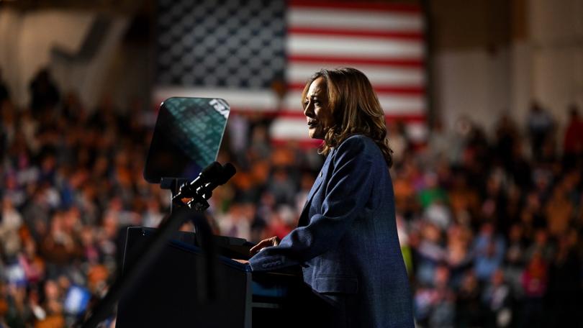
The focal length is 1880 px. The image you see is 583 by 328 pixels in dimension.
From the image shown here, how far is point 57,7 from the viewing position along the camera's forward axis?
3309cm

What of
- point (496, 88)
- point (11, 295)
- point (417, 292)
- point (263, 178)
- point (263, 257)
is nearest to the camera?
point (263, 257)

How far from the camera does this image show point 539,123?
32719mm

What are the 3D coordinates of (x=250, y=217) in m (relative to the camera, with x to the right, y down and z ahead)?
(-0.47, 0.62, 21.86)

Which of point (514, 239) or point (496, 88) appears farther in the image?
point (496, 88)

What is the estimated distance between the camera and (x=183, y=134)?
271 inches

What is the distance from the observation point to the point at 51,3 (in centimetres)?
3303

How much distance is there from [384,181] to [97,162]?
17.4 meters

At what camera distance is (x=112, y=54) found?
34.8 meters

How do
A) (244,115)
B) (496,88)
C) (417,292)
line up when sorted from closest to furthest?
(417,292), (244,115), (496,88)

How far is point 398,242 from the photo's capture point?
5848 millimetres

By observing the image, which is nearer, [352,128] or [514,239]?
[352,128]

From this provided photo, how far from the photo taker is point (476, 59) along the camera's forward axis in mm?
38781

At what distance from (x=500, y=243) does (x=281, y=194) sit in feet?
9.28

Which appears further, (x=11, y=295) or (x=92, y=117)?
(x=92, y=117)

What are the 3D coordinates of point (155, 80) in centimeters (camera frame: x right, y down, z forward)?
(-249, -153, 3434)

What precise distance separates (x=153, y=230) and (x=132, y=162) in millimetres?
18099

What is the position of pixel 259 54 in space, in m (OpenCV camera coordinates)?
(-0.60, -2.04, 34.97)

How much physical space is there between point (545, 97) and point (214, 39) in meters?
6.70

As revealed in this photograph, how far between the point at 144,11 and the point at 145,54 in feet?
3.23

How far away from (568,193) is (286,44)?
9.08 meters

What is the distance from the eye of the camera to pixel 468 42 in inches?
1531

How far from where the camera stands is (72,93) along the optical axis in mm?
29156
